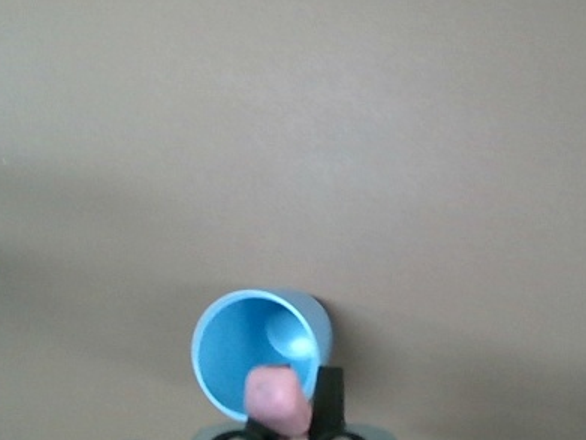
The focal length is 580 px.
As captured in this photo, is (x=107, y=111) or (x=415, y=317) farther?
(x=107, y=111)

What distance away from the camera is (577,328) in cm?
40.7

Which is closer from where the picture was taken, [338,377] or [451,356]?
[338,377]

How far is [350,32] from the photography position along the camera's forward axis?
0.445 m

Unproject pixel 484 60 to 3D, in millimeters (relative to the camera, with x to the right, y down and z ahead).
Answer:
(144, -120, 421)

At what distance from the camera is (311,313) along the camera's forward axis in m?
0.400

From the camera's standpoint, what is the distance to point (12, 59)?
51.8 centimetres

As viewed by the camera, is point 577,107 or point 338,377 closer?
point 338,377

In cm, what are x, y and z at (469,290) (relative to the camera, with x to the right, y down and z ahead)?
(13.1, 5.2, 42.5)

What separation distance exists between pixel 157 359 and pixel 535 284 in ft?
0.992

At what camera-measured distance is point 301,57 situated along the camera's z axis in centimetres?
45.5

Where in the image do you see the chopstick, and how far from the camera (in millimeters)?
(277, 397), 141 millimeters

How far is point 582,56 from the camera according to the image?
0.403 metres

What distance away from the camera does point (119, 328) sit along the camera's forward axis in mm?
494

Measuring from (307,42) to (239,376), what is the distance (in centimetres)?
25.5

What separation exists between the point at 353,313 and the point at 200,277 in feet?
0.414

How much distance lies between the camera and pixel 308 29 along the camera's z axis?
0.454 metres

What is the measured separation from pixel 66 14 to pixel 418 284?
0.372 m
